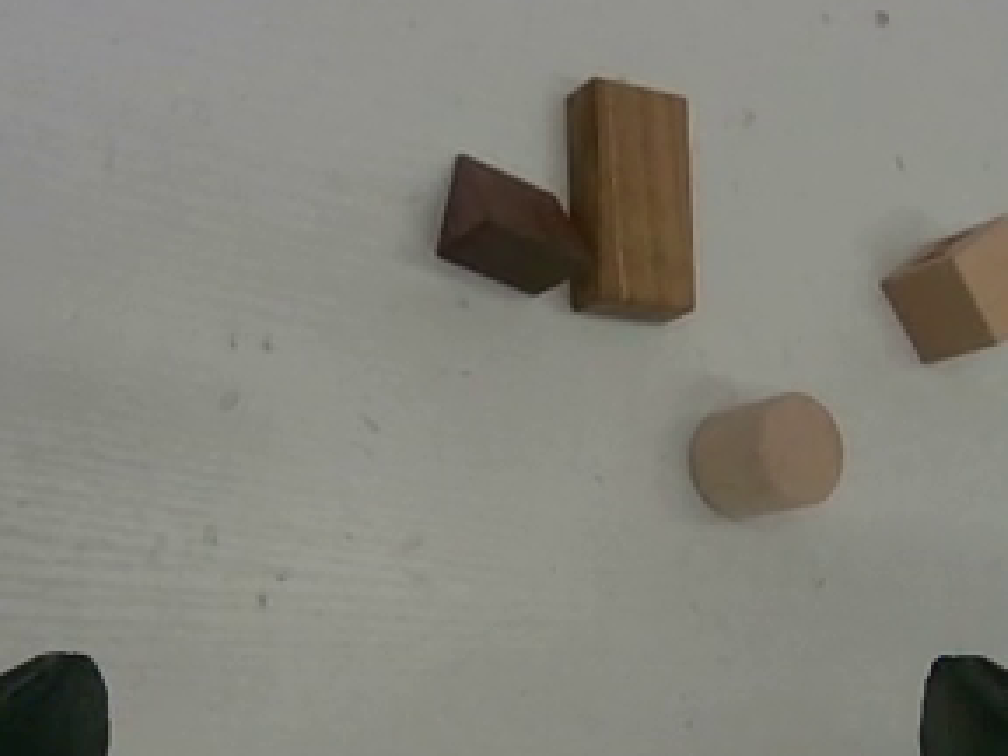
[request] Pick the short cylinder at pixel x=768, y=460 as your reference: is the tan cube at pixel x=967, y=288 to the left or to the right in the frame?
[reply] right
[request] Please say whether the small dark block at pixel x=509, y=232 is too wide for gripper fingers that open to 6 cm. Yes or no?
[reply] no
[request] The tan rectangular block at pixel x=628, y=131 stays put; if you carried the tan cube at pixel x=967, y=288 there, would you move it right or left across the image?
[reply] left
